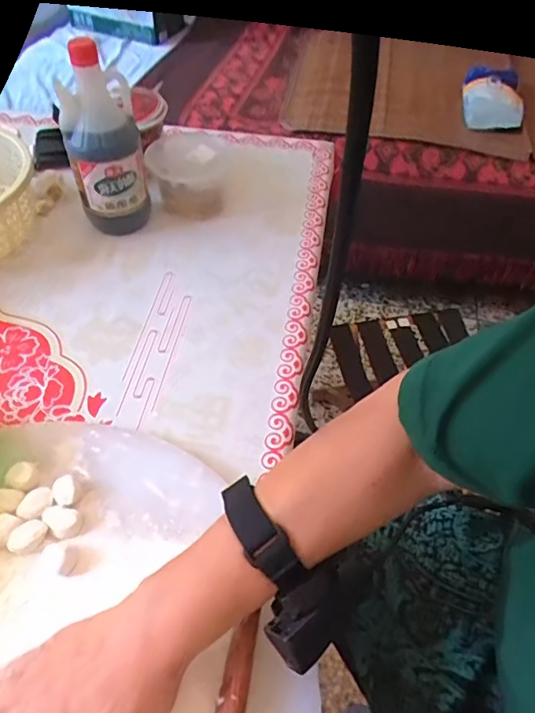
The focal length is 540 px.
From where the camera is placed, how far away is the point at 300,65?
1.457 meters

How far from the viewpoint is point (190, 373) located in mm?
569

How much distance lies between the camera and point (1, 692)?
35.1cm

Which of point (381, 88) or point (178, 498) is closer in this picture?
point (178, 498)

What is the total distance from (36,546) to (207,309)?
0.311m

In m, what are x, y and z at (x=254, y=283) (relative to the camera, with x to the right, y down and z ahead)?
(-0.016, -0.089, 0.654)

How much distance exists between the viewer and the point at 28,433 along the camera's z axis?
0.503m

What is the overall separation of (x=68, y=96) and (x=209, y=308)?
0.278m

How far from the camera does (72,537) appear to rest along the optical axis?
0.434 metres

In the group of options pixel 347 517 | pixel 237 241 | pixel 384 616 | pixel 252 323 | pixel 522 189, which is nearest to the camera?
pixel 347 517

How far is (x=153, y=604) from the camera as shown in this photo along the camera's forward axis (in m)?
0.332

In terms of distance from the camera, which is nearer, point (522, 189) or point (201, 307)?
point (201, 307)

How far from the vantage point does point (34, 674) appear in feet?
1.145

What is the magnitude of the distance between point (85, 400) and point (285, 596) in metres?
0.306

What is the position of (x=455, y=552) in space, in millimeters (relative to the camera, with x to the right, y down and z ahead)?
(173, 179, 490)

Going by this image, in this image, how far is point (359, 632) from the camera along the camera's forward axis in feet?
1.681

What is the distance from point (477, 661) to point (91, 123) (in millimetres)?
648

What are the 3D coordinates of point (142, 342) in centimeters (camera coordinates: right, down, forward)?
(-13.9, -1.5, 59.1)

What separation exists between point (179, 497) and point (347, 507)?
0.188m

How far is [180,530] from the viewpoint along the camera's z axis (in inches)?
17.53

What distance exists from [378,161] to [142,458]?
1135mm

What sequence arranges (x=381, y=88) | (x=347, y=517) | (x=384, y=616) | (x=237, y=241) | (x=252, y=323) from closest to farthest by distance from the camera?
1. (x=347, y=517)
2. (x=384, y=616)
3. (x=252, y=323)
4. (x=237, y=241)
5. (x=381, y=88)

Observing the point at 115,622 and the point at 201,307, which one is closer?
the point at 115,622
